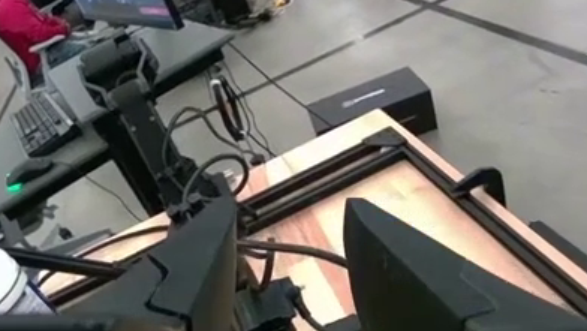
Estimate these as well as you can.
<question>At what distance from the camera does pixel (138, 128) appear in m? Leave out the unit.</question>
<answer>0.52</answer>
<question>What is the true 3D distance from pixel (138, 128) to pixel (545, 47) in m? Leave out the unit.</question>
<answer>2.62</answer>
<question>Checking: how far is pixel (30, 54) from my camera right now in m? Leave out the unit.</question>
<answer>2.80</answer>
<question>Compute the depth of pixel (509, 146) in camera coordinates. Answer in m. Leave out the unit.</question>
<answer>2.14</answer>
